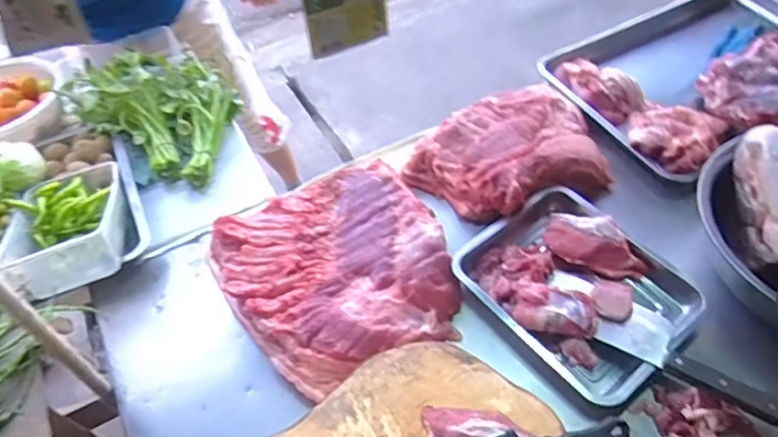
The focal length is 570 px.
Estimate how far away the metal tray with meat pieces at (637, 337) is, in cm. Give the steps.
Opposite edges: (502, 218), (663, 367)
True size: about 33.1 cm
Apparent size = sqrt((663 - 502)^2 + (367 - 218)^2) = 219 px
Distance = focal length * true size / apparent size = 570 * 33.1 / 219 = 86.2 cm
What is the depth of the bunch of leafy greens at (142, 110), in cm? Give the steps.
Opposite edges: (66, 82), (207, 186)
True size: about 34.3 cm
Apparent size = sqrt((207 - 66)^2 + (186 - 82)^2) = 175 px
Distance = focal length * true size / apparent size = 570 * 34.3 / 175 = 111.7 cm
